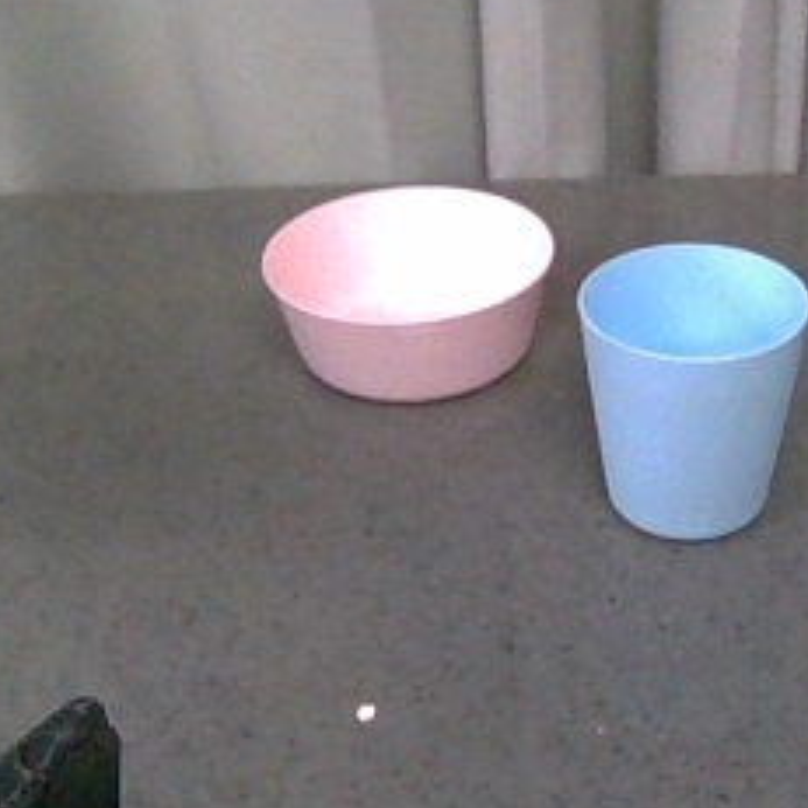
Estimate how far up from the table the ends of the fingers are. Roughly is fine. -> The tool tip's height over the table is 9 inches.
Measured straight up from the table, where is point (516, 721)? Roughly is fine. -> Point (516, 721) is 0 inches above the table.
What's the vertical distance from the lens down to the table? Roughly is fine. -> The camera is 12 inches above the table.
